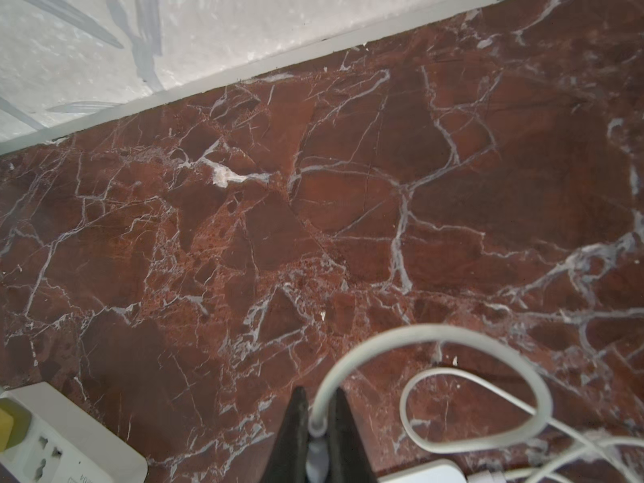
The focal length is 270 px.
Operator: How far are the spot at (609, 55) and the spot at (244, 304) from each other?
A: 35.0cm
B: 71.8cm
Robot: A: 35.0cm
Operator: Distance of the spot at (244, 304) from the lens?
A: 24.5cm
B: 5.4cm
C: 52.2cm
D: 11.5cm
Robot: A: 24.5cm
Operator: From this vantage point, how far off is the spot at (257, 192)?
A: 4.4cm
B: 8.0cm
C: 26.4cm
D: 14.5cm
Robot: C: 26.4cm
Operator: How far is the spot at (609, 55) from where the picture was taken?
A: 21.8cm
B: 35.4cm
Robot: A: 21.8cm
Operator: Report the depth value at the spot at (328, 111).
A: 26.4cm
B: 53.3cm
Robot: A: 26.4cm
Operator: Which lies at the greater depth: the spot at (520, 343) or the spot at (200, 287)?
A: the spot at (200, 287)
B: the spot at (520, 343)
Robot: A: the spot at (200, 287)
Operator: Compute the depth of the spot at (65, 220) in camera coordinates.
A: 61.8cm
B: 16.1cm
C: 31.5cm
Robot: C: 31.5cm
Operator: So how far is the spot at (257, 192) from the spot at (65, 220)?
A: 24.8cm
B: 14.9cm
Robot: A: 24.8cm
